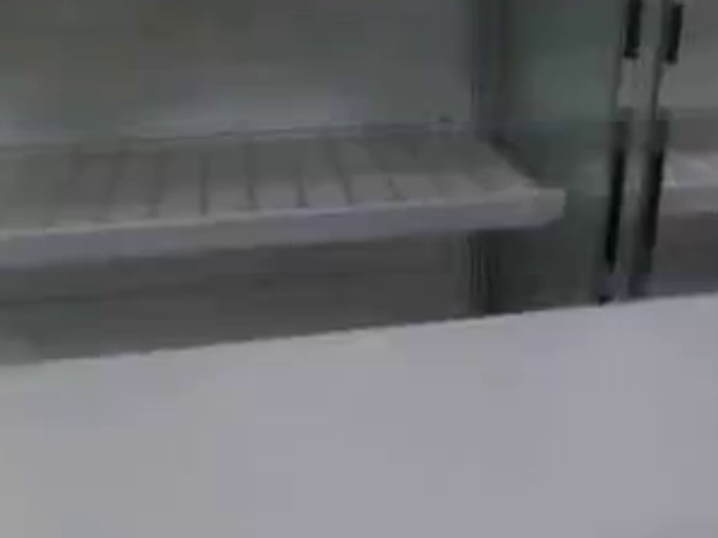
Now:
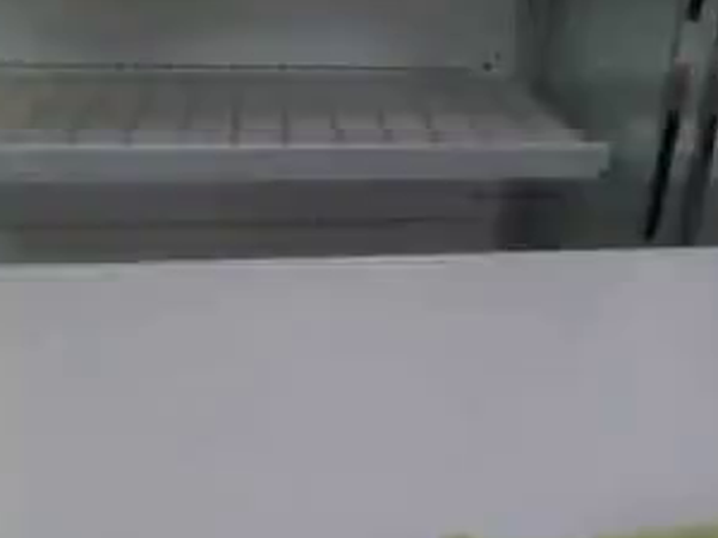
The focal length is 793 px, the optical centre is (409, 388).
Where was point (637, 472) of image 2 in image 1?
[570, 526]
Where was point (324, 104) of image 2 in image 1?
[289, 167]
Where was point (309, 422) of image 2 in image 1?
[270, 500]
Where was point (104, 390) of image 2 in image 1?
[81, 484]
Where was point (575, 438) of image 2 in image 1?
[514, 498]
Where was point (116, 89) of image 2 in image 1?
[88, 168]
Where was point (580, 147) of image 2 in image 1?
[536, 194]
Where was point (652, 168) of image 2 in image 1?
[604, 209]
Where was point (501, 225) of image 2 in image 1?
[471, 269]
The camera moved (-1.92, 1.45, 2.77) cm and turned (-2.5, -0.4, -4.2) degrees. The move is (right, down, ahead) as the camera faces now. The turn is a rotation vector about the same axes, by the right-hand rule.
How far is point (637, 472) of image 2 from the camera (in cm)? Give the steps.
Match in image 1: (570, 526)
Lens distortion: small
Without the rotation = (570, 526) rotated by (2.5, 0.4, 4.2) degrees = (565, 502)
Shift in x = 565 − 637 = -72 px
Pixels from centre = 565 − 409 = 156 px
Depth = (focal length × move right − pixels from centre × move ahead) ÷ shift = (793 × (-1.92) − 156 × 2.77) ÷ (-72) = (-1522.56 − 432.12) ÷ (-72) = -1954.68 ÷ (-72) = 27.1 cm
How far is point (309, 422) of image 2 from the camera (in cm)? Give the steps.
Match in image 1: (270, 500)
Lens distortion: small
Without the rotation = (270, 500) rotated by (2.5, 0.4, 4.2) degrees = (270, 455)
Shift in x = 270 − 309 = -39 px
Pixels from centre = 270 − 409 = -139 px
Depth = (focal length × move right − pixels from centre × move ahead) ÷ shift = (793 × (-1.92) − (-139) × 2.77) ÷ (-39) = (-1522.56 − (-385.03)) ÷ (-39) = -1137.53 ÷ (-39) = 29.2 cm
